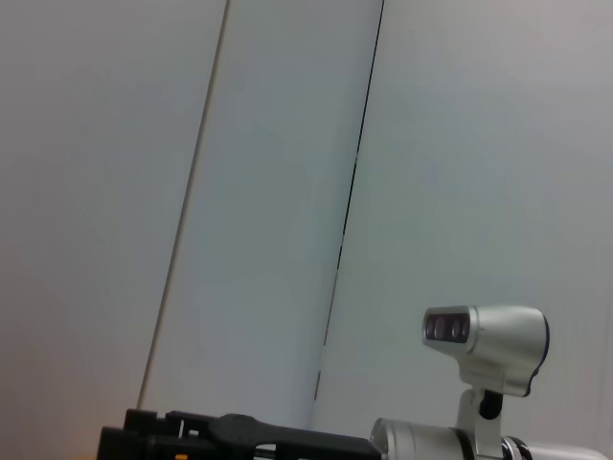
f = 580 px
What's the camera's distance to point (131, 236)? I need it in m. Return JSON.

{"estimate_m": 0.515}

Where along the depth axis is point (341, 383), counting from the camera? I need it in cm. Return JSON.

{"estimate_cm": 87.6}

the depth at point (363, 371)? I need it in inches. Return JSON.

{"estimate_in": 34.0}

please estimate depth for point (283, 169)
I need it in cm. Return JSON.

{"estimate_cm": 74.2}

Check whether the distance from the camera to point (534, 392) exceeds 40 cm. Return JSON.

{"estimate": true}

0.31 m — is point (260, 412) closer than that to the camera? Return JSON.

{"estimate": false}

